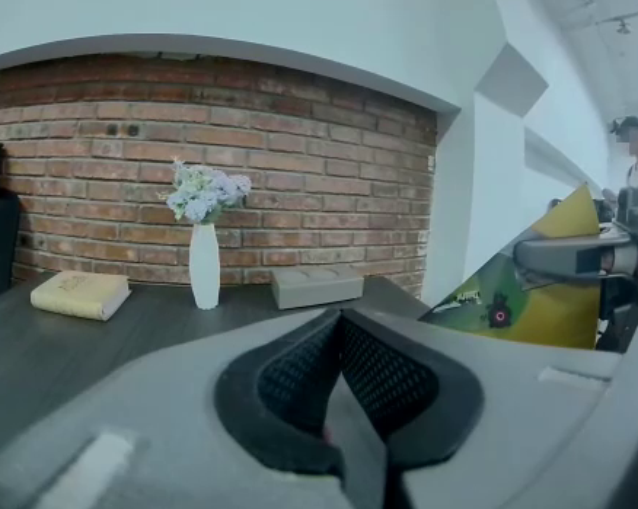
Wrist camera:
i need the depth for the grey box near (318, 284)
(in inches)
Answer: Approximately 23.1 inches.
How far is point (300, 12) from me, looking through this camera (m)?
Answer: Approximately 0.361 meters.
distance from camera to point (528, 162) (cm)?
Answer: Approximately 100.9 centimeters.
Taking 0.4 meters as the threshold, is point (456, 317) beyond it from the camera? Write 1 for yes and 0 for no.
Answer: 0
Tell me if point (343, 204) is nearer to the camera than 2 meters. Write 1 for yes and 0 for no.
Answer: 1
